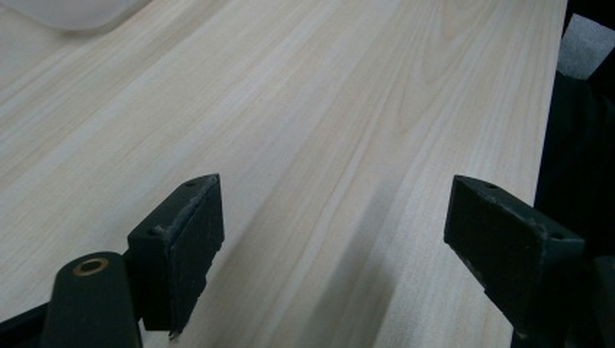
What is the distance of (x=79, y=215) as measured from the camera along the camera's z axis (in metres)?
0.115

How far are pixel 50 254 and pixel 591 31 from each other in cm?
203.2

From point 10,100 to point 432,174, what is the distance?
18.5cm

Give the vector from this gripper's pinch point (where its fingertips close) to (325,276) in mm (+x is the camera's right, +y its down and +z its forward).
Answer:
(-3, 31, 4)

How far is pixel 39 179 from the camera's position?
0.118 meters

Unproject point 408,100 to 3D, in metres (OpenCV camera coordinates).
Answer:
(0.052, -0.038, 0.164)

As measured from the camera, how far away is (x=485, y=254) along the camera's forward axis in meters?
0.079

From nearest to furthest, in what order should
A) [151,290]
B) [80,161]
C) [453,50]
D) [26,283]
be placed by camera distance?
[151,290]
[26,283]
[80,161]
[453,50]

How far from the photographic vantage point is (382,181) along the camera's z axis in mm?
140

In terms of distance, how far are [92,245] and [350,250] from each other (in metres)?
0.094

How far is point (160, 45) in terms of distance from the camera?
0.511ft

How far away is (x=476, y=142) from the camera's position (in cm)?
15.8

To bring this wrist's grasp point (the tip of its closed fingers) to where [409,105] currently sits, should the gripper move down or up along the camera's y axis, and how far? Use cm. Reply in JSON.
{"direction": "up", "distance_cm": 4.3}

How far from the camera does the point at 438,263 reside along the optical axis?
127 millimetres

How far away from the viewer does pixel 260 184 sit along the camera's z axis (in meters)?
0.131

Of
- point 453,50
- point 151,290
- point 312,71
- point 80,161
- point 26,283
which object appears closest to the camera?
point 151,290

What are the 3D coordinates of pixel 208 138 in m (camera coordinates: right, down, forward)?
(-0.043, -0.016, 0.137)

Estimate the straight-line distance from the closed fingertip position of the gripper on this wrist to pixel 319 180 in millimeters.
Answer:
23

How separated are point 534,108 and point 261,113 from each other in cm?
15.3

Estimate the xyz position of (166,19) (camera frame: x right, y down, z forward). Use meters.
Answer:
(-0.074, -0.081, 0.164)

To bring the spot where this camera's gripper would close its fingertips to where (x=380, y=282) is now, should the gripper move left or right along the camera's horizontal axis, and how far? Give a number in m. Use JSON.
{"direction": "right", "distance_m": 0.018}

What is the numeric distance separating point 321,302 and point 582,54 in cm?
179.1

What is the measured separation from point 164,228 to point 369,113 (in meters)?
0.118

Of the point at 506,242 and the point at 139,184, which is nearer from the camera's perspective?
the point at 506,242

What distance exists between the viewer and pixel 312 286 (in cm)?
11.5

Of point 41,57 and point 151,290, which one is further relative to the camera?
point 41,57

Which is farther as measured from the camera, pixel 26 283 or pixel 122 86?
pixel 122 86
